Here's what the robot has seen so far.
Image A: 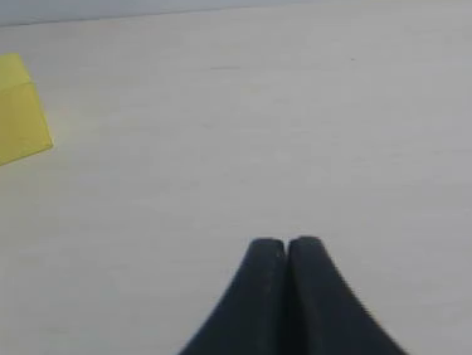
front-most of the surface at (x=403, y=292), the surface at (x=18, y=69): The surface at (x=403, y=292)
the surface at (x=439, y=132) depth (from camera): 45.7 centimeters
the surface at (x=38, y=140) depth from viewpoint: 48.9 centimeters
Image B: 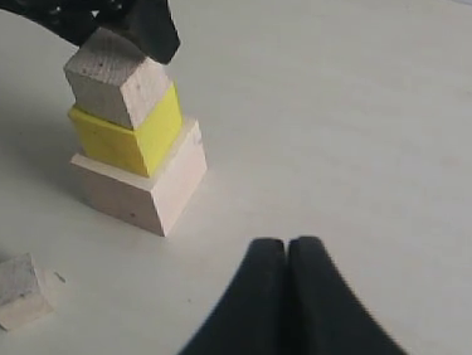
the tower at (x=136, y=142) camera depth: 47.3 centimeters
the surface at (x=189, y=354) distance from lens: 8.2 centimeters
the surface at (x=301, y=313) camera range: 9.3 centimeters
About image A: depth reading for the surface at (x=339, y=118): 48.7 centimeters
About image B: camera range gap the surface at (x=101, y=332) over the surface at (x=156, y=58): 10.6 centimeters
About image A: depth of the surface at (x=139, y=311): 36.0 centimeters
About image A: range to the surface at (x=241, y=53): 59.3 centimeters
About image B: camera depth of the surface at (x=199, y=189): 60.2 centimeters
